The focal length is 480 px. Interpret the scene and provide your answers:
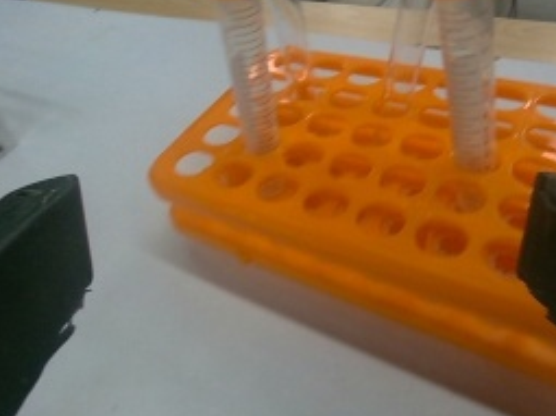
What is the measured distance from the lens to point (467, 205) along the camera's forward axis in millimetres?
177

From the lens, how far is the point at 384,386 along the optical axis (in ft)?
0.600

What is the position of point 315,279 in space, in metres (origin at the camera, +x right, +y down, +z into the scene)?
(0.016, 0.030, 0.202)

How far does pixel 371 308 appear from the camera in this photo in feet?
0.634

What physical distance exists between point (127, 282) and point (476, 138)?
172mm

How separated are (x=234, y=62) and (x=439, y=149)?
3.67 inches

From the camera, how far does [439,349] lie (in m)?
0.190

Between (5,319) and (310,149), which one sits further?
(310,149)

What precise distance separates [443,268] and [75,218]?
0.119 meters

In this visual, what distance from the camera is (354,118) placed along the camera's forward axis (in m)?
0.221

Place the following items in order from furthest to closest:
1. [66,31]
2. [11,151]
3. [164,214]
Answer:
[66,31] → [11,151] → [164,214]

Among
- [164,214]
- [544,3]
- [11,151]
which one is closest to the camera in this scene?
[164,214]

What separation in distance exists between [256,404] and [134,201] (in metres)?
0.143

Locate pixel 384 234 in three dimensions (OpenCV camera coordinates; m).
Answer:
(0.039, 0.009, 0.174)

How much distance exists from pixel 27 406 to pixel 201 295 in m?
0.085

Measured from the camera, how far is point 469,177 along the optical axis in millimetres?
186

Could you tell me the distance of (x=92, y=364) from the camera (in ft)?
0.675

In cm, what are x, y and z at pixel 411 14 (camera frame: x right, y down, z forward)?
(5.4, -7.9, 19.2)

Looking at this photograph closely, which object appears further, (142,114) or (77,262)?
(142,114)

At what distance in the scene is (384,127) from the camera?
0.704 feet

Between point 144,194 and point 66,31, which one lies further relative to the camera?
point 66,31

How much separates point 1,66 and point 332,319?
1.320ft

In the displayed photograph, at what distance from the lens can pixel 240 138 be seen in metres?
0.223
